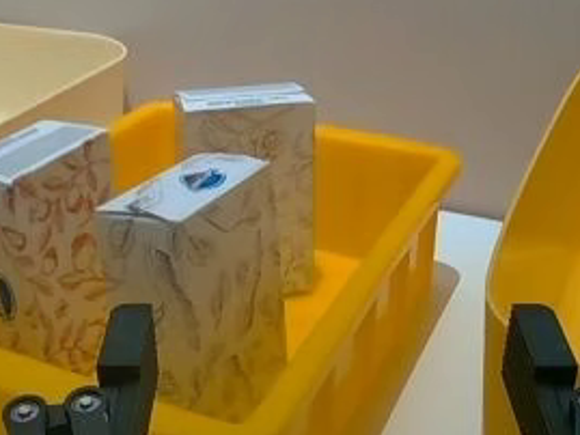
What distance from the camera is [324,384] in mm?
289

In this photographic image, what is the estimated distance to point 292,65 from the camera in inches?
21.00

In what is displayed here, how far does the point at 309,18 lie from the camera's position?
1.691 feet

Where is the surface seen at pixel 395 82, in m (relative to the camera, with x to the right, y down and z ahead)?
(0.064, -0.082, 0.512)

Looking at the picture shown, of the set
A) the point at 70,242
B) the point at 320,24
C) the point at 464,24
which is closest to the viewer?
the point at 70,242

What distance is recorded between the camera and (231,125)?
1.240 ft

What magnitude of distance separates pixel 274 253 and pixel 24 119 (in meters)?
0.188

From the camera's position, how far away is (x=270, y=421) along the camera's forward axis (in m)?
0.239

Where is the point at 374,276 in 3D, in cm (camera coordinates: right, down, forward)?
(3.0, 2.1, 31.1)

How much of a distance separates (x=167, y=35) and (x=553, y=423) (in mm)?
455

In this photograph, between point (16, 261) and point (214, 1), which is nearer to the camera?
point (16, 261)

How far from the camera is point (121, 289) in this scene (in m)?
0.290

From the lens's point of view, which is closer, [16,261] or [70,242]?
[16,261]

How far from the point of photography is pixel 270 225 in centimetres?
31.9

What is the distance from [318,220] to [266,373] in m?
0.144

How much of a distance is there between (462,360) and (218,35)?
0.886 feet

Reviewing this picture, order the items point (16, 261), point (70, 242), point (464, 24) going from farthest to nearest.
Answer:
1. point (464, 24)
2. point (70, 242)
3. point (16, 261)

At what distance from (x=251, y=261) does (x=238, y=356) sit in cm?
3.5

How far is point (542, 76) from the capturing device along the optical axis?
0.477m

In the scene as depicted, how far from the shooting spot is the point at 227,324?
0.991 feet

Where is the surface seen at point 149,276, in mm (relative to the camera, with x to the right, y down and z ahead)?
(-46, 19, 282)

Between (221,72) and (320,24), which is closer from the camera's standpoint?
(320,24)

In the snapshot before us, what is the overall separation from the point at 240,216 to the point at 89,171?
0.251 feet
